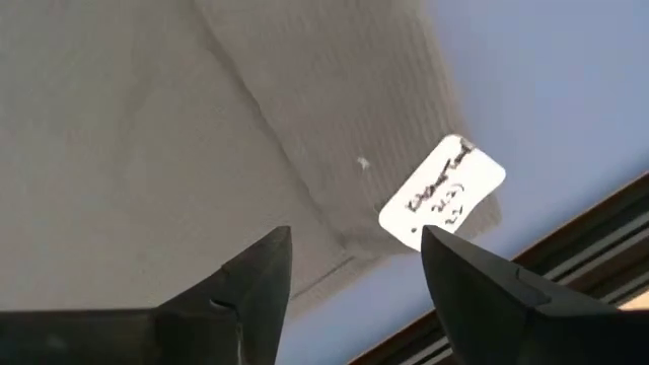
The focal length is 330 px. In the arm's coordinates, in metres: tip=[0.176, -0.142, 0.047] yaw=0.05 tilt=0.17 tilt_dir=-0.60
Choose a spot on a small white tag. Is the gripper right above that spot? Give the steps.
Small white tag: pixel (458, 173)
Going straight down, the gripper lands at: (330, 173)
Error right in the picture ≈ 0.066 m
Error up in the picture ≈ -0.005 m
Picture right, in the arm's axes = (cos(yaw), sin(yaw)) = (cos(0.05), sin(0.05)) = (0.999, 0.050)
Picture up, in the arm's axes = (-sin(yaw), cos(yaw)) = (-0.050, 0.999)
Move = error right × picture right + error up × picture up = 0.066 × (0.999, 0.050) + (-0.005) × (-0.050, 0.999) = (0.066, -0.002) m
New position = tip + move = (0.176, -0.142) + (0.066, -0.002) = (0.242, -0.144) m
Distance to move = √(0.066² + (-0.002)²) = 0.066 m
Lined up (within 0.02 m)? 0.066 ≥ 0.02, so no
